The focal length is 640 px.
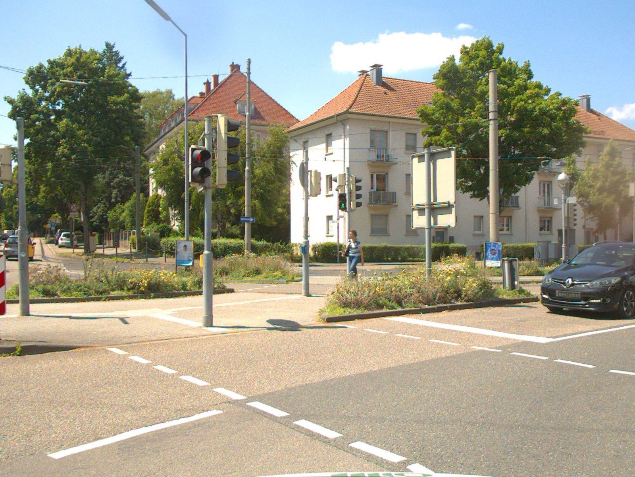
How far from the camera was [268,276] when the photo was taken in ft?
71.8

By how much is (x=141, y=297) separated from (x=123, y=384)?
8539mm

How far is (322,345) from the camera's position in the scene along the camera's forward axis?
889 cm

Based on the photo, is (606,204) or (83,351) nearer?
(83,351)

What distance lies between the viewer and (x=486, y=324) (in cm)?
1127

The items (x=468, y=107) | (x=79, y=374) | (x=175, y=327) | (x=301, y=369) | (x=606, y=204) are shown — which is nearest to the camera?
(x=79, y=374)

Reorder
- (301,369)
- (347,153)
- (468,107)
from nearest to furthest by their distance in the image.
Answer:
(301,369) → (468,107) → (347,153)

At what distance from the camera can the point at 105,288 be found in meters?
14.7

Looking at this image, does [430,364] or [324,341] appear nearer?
[430,364]

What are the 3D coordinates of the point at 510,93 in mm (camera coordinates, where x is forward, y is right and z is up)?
(33500, 10255, 7311)

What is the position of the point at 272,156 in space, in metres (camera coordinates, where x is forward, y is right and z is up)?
(40.46, -2.80, 4.92)

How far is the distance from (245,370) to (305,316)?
4844mm

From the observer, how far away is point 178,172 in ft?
149

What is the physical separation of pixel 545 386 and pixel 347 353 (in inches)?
106

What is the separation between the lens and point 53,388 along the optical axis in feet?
21.0

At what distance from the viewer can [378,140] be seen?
152ft

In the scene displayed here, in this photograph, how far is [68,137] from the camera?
40230 millimetres

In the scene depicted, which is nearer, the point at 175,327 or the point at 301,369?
the point at 301,369

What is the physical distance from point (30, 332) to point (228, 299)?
559 cm

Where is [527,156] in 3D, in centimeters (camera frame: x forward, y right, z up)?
(3566, 1184, 440)

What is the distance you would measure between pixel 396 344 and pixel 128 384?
12.8 ft

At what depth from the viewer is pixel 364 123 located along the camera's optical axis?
4564 centimetres

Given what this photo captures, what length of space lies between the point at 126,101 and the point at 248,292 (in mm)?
28749
